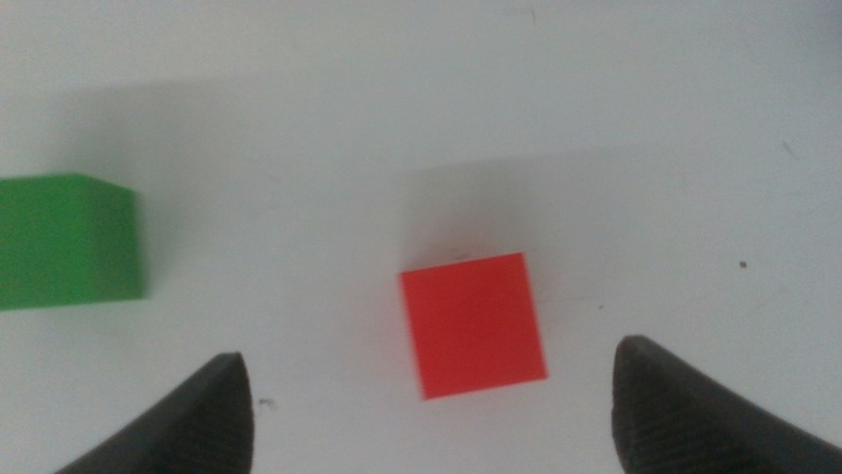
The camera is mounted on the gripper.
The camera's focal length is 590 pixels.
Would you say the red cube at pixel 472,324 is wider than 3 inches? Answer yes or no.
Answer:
No.
